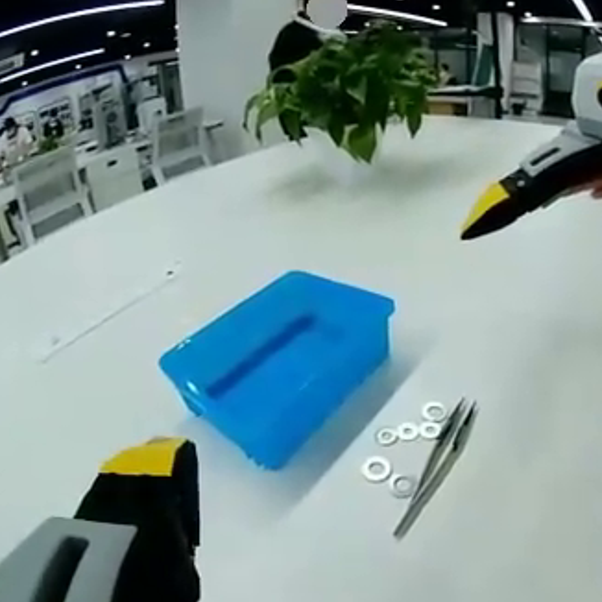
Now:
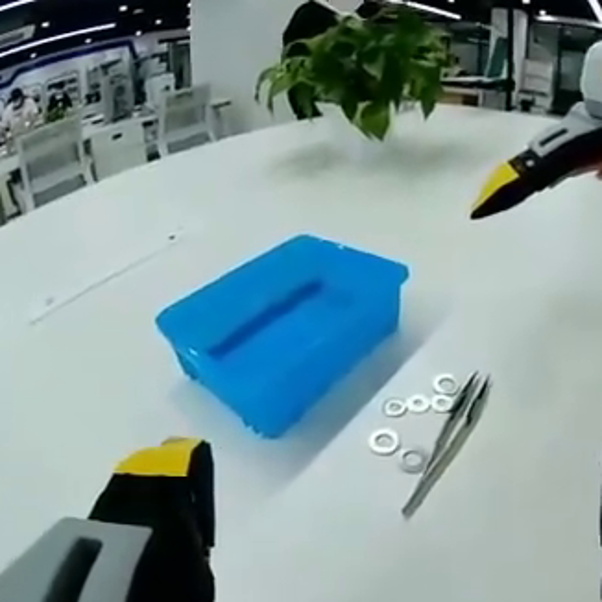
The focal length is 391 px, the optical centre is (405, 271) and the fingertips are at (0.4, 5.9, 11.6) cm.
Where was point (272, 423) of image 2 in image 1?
[272, 456]
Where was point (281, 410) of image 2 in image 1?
[280, 443]
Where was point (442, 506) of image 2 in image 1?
[434, 528]
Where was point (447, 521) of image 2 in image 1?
[441, 542]
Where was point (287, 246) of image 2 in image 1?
[279, 283]
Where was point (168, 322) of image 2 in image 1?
[170, 363]
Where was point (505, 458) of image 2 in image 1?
[492, 482]
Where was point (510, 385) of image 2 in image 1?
[501, 411]
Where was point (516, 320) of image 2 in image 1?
[505, 344]
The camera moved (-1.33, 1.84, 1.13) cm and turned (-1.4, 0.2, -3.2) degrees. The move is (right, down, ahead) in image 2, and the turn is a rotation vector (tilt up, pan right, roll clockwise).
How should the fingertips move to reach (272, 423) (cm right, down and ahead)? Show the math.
Same point in image 1: (272, 456)
Lens distortion: too large to triangulate
Depth ≈ 21.2 cm
Right of the camera ≈ -8.0 cm
Down from the camera ≈ 9.2 cm
Offset = (right, down, depth) - fingertips = (-8.0, 9.2, 21.2) - (0.4, 5.9, 11.6) = (-8.4, 3.3, 9.6) cm
Between the fingers? no
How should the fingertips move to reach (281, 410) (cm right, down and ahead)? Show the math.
Same point in image 1: (280, 443)
Lens distortion: too large to triangulate
Depth ≈ 21.7 cm
Right of the camera ≈ -7.5 cm
Down from the camera ≈ 8.5 cm
Offset = (right, down, depth) - fingertips = (-7.5, 8.5, 21.7) - (0.4, 5.9, 11.6) = (-7.9, 2.6, 10.1) cm
Between the fingers? no
